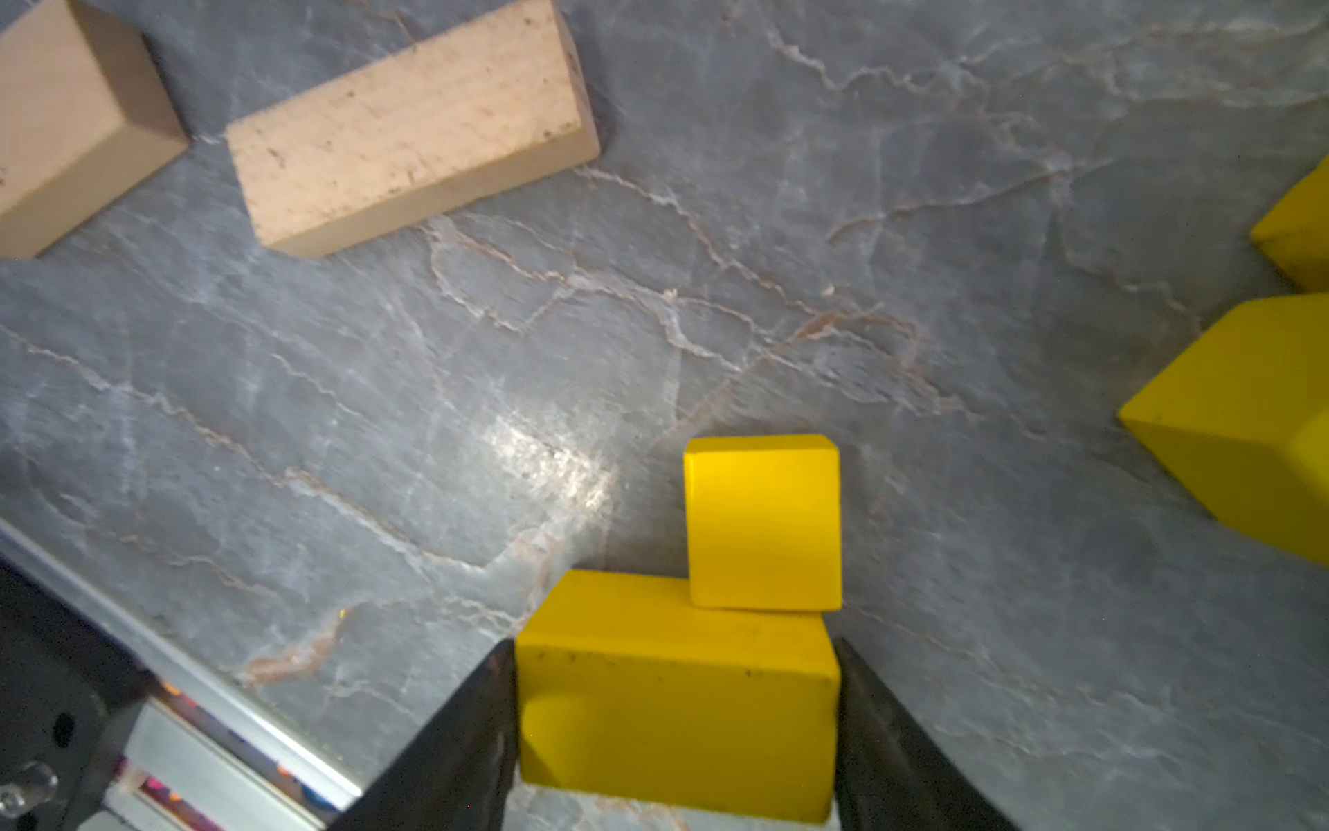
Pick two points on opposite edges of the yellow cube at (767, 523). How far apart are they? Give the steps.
Real span ≈ 2.9 cm
Endpoints: (687, 525), (840, 523)
Apparent span = √((840 − 687)² + (525 − 523)²) = 153 px
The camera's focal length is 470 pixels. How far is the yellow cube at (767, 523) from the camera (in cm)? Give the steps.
Distance = focal length × real span / apparent span = 470 × 2.9 / 153 = 8.9 cm
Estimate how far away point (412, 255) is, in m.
0.109
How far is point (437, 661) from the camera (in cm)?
12.0
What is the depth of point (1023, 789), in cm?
10.4
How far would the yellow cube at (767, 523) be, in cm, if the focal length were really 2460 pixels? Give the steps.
Distance = focal length × real span / apparent span = 2460 × 2.9 / 153 = 46.6 cm
